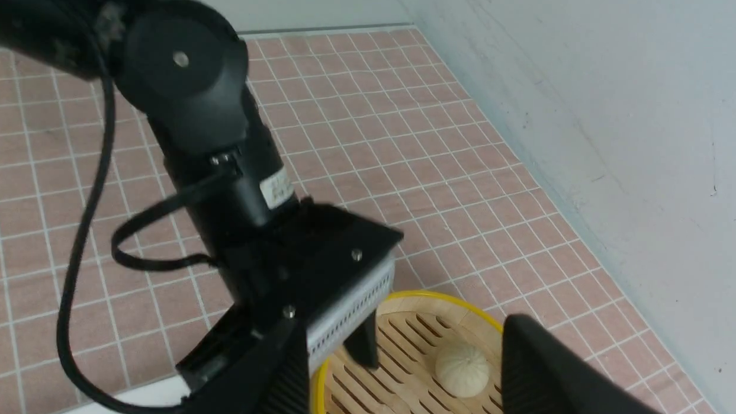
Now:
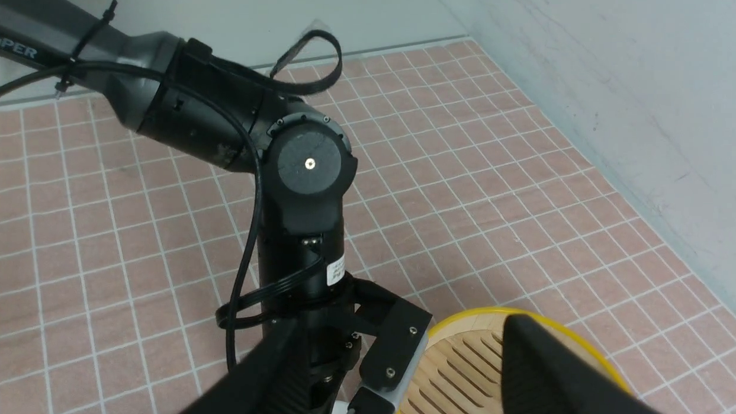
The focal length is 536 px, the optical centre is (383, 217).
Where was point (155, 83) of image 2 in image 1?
moved
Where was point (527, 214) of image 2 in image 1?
[458, 204]
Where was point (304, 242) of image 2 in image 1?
moved
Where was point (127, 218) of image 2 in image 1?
[51, 184]
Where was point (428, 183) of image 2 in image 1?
[366, 168]
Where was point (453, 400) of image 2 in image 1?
[376, 377]
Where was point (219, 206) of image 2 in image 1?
[150, 177]
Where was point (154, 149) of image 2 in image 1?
[83, 113]
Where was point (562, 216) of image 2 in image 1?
[489, 207]
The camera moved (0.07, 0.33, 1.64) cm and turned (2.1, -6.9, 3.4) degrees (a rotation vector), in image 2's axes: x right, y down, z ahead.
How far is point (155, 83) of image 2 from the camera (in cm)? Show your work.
Same point in image 1: it moved, so can't triangulate
Depth by eye ~ 27.5 cm
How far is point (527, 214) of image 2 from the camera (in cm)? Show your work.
Same point in image 1: (458, 204)
Lens distortion: small
Corrected for the turn = (458, 204) rotated by (-2.1, 6.9, -3.4) degrees = (525, 217)
Shift in y = 217 - 214 = 3 px, too small to triangulate
Depth by eye ~ 70.9 cm
